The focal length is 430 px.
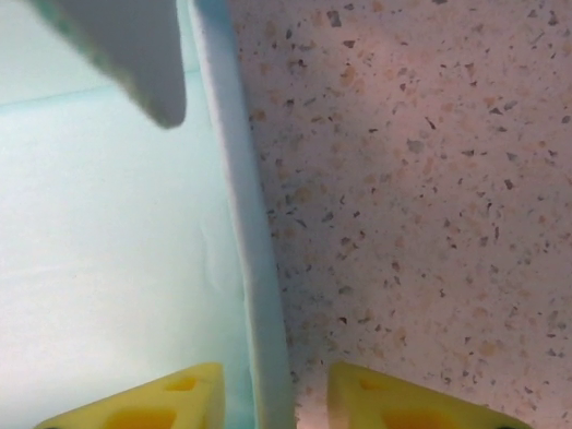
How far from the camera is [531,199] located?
11.7cm

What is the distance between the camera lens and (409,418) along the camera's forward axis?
2.80 inches

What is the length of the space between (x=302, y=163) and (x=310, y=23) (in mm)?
37

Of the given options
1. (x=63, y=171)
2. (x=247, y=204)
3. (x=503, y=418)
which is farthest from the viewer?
(x=63, y=171)

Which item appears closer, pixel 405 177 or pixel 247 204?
pixel 247 204

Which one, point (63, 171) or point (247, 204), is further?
point (63, 171)

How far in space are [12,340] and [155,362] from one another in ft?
0.131

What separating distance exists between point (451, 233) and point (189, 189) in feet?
0.235

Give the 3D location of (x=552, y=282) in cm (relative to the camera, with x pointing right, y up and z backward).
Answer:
(7.3, -1.9, -11.8)

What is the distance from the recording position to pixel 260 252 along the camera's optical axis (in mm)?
86

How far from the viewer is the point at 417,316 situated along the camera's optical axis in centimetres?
11.7

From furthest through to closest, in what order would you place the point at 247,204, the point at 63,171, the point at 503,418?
the point at 63,171 > the point at 247,204 > the point at 503,418

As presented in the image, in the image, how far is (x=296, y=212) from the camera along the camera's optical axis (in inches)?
4.57

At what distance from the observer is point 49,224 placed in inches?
4.43

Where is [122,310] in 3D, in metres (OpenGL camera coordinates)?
(-0.044, -0.026, -0.114)

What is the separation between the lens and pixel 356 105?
0.116 m

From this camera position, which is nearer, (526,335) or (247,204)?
(247,204)

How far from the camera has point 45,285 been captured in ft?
0.370

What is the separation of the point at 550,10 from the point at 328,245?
8.6 cm

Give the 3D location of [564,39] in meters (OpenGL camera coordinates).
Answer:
(0.074, 0.047, -0.117)

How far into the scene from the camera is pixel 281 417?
0.084 metres

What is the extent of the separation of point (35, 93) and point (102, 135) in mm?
21

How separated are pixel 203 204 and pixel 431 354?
0.245 feet
